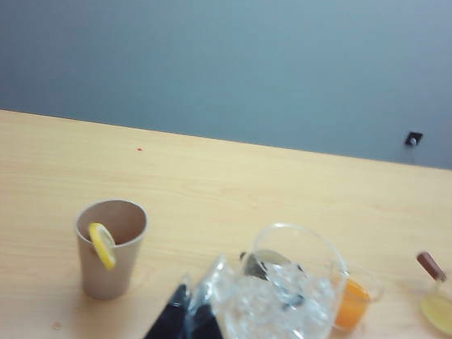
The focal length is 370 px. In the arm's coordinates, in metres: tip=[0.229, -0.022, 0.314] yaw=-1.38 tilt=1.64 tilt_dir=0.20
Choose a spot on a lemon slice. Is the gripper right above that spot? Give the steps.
Lemon slice: at (102, 239)
Going straight down, the gripper lands: below the image
Gap right in the image ≈ -0.080 m
Gap up in the image ≈ 0.209 m
Image right, in the arm's axes = (cos(yaw), sin(yaw)) = (cos(-1.38), sin(-1.38)) = (0.190, -0.982)
Image up, in the arm's axes = (-sin(yaw), cos(yaw)) = (0.982, 0.190)
Move = gap right × image right + gap up × image up = -0.080 × (0.190, -0.982) + 0.209 × (0.982, 0.190) = (0.190, 0.118) m
Goal = tip + move = (0.229, -0.022) + (0.190, 0.118) = (0.419, 0.096) m
Distance to move = √(0.190² + 0.118²) = 0.224 m
Lined up (within 0.02 m)? 0.224 ≥ 0.02, so no
